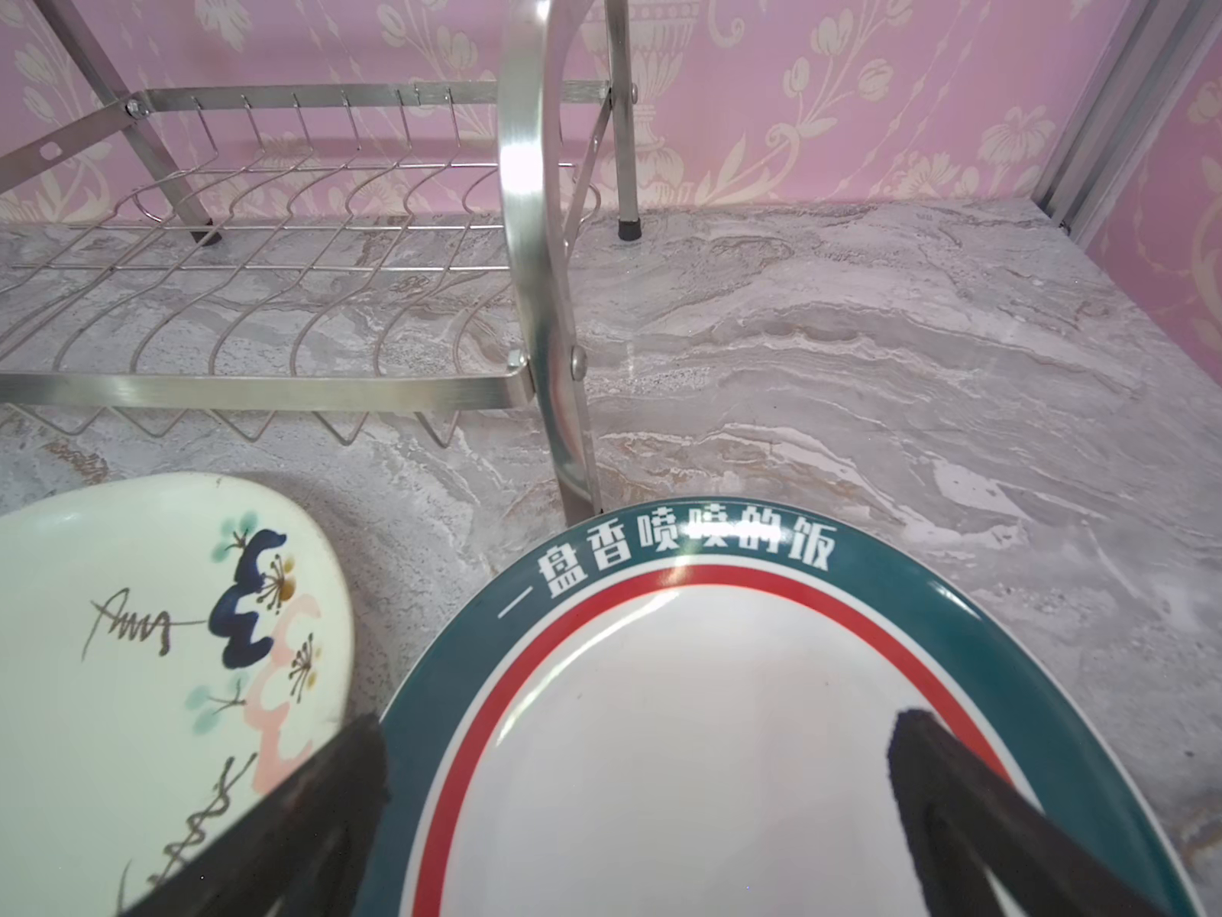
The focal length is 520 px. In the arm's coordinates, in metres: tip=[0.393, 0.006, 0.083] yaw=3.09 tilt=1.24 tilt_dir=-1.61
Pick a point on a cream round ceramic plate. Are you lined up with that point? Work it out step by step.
Cream round ceramic plate: at (124, 635)
Going straight down, the gripper lands at: (641, 827)
Offset right in the image ≈ -0.183 m
Offset up in the image ≈ 0.056 m
Image right, in the arm's axes = (cos(yaw), sin(yaw)) = (cos(3.09), sin(3.09)) = (-0.999, 0.052)
Image up, in the arm's axes = (-sin(yaw), cos(yaw)) = (-0.052, -0.999)
Move = offset right × image right + offset up × image up = -0.183 × (-0.999, 0.052) + 0.056 × (-0.052, -0.999) = (0.180, -0.065) m
New position = tip + move = (0.393, 0.006) + (0.180, -0.065) = (0.573, -0.059) m
Distance to move = √(0.180² + (-0.065)²) = 0.191 m
Lined up (within 0.02 m)? 0.191 ≥ 0.02, so no
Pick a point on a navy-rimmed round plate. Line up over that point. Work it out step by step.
Navy-rimmed round plate: at (639, 720)
Going straight down, the gripper lands at: (641, 827)
Offset right in the image ≈ 0.001 m
Offset up in the image ≈ 0.027 m
Image right, in the arm's axes = (cos(yaw), sin(yaw)) = (cos(3.09), sin(3.09)) = (-0.999, 0.052)
Image up, in the arm's axes = (-sin(yaw), cos(yaw)) = (-0.052, -0.999)
Move = offset right × image right + offset up × image up = 0.001 × (-0.999, 0.052) + 0.027 × (-0.052, -0.999) = (-0.002, -0.027) m
New position = tip + move = (0.393, 0.006) + (-0.002, -0.027) = (0.391, -0.021) m
Distance to move = √((-0.002)² + (-0.027)²) = 0.027 m
Lined up before the move (within 0.02 m)? 0.027 ≥ 0.02, so no
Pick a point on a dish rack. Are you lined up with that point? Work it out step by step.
Dish rack: at (124, 288)
Going straight down, the gripper lands at: (641, 827)
Offset right in the image ≈ -0.338 m
Offset up in the image ≈ 0.285 m
Image right, in the arm's axes = (cos(yaw), sin(yaw)) = (cos(3.09), sin(3.09)) = (-0.999, 0.052)
Image up, in the arm's axes = (-sin(yaw), cos(yaw)) = (-0.052, -0.999)
Move = offset right × image right + offset up × image up = -0.338 × (-0.999, 0.052) + 0.285 × (-0.052, -0.999) = (0.323, -0.302) m
New position = tip + move = (0.393, 0.006) + (0.323, -0.302) = (0.716, -0.296) m
Distance to move = √(0.323² + (-0.302)²) = 0.442 m
Lined up (within 0.02 m)? 0.442 ≥ 0.02, so no
